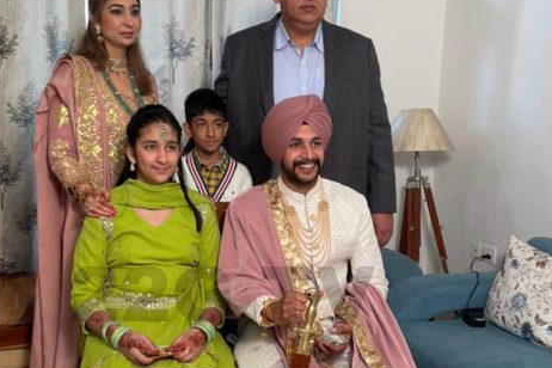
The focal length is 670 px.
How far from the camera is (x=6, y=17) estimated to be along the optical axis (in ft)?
9.07

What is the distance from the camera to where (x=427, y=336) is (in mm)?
2512

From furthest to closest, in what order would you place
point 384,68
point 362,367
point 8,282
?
1. point 384,68
2. point 8,282
3. point 362,367

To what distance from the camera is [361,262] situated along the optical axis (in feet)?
6.70

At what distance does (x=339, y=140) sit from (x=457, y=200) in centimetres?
127

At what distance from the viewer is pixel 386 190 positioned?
2510 mm

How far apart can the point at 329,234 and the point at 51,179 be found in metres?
0.93

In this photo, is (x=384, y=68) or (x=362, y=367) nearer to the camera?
(x=362, y=367)

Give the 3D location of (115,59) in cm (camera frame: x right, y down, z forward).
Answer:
(-53, -41, 218)

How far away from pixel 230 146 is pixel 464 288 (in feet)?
3.53

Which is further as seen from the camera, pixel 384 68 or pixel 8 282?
pixel 384 68

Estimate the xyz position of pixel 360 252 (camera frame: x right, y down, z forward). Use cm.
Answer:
(25, 21, 205)

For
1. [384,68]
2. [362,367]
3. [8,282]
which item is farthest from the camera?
[384,68]

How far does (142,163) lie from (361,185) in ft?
3.00

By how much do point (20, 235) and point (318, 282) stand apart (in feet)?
5.25

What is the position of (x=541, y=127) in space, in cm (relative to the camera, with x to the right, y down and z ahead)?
(113, -24, 293)

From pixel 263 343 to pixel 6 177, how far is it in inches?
62.3

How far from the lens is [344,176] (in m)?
2.48

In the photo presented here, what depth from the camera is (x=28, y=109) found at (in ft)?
9.41

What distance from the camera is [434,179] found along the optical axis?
3.68 meters

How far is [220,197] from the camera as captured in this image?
232 cm

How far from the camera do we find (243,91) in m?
2.51
